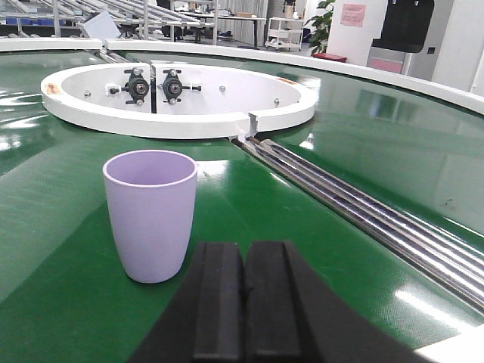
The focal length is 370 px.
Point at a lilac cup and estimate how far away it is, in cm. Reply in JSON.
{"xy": [150, 214], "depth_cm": 29.5}
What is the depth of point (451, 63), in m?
3.087
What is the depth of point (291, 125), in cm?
76.4
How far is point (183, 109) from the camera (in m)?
1.171
